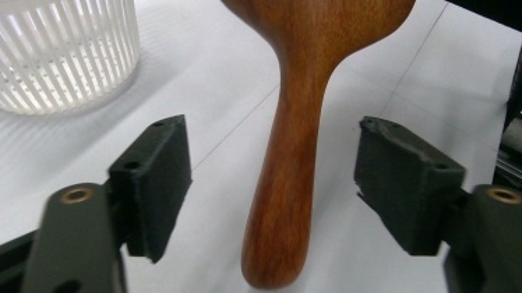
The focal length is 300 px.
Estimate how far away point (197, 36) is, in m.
0.297
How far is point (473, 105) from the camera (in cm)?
31.2
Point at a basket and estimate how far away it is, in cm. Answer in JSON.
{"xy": [48, 52], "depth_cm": 17.7}
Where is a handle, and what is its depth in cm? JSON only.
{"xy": [278, 226], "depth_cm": 11.9}
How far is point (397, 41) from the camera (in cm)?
35.4
